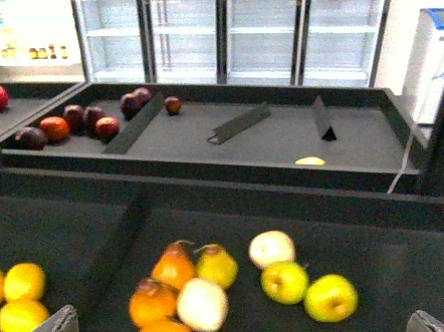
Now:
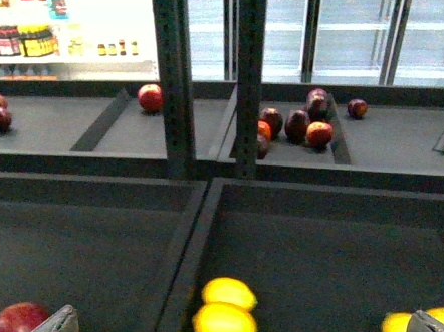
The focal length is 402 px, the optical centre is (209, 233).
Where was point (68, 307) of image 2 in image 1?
on the gripper
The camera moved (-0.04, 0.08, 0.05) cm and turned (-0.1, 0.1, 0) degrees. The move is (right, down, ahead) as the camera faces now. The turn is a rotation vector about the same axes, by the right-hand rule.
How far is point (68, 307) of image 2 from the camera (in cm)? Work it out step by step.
Match in image 1: it moves with the camera, so can't triangulate
Depth ≈ 9.7 cm
